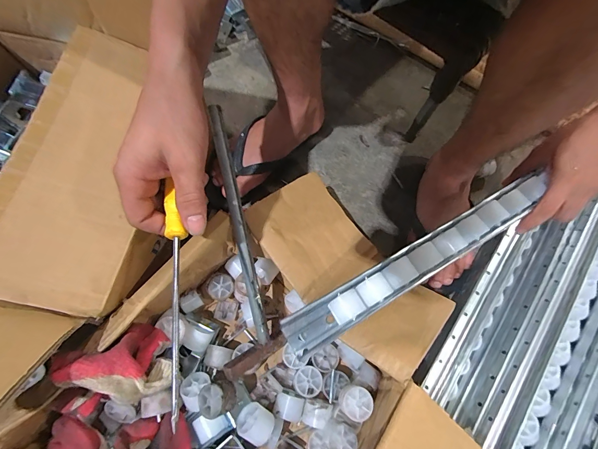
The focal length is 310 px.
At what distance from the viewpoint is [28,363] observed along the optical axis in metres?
0.247

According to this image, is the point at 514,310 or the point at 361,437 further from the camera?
the point at 514,310

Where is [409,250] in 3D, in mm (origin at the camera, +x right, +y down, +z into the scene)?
(126, 29, 348)

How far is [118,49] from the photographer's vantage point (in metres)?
0.365

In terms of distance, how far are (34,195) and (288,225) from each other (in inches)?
10.54

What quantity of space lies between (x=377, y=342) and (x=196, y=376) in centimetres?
22.1

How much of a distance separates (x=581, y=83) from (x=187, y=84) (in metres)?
0.293

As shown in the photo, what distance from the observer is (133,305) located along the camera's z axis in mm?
313

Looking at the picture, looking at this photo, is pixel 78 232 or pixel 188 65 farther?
pixel 78 232

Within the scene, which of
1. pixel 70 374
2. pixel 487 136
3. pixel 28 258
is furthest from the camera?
pixel 487 136

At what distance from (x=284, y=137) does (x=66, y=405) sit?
417 millimetres

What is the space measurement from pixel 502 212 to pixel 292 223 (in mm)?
252

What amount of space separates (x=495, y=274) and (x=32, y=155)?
1.910 feet

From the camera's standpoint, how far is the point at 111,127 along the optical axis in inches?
13.79

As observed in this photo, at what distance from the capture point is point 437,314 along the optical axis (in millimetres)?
358

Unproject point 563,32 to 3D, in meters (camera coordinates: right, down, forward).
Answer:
(0.180, -0.131, 0.208)

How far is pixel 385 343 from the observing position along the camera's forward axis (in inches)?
12.83

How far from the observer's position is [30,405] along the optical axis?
0.277 metres

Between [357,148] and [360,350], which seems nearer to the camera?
[360,350]

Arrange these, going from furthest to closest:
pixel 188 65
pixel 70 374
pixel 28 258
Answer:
pixel 28 258
pixel 70 374
pixel 188 65

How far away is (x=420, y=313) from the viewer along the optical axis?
1.182ft

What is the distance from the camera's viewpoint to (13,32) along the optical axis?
0.384 metres

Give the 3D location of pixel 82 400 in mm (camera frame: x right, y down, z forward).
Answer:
(-220, 178, 310)
